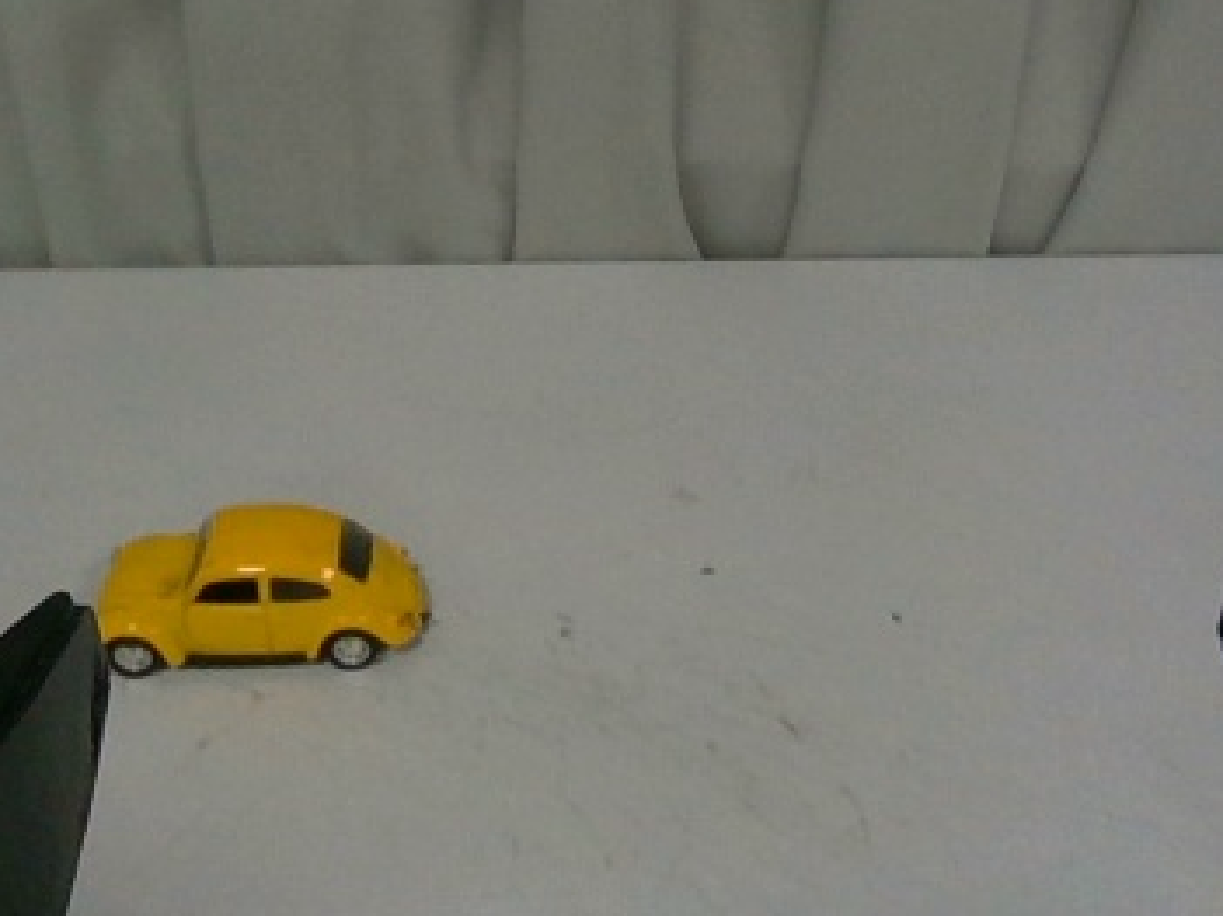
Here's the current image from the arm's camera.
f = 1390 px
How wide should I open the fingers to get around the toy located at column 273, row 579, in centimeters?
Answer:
4.4 centimeters
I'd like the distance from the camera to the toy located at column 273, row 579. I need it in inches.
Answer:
15.4 inches
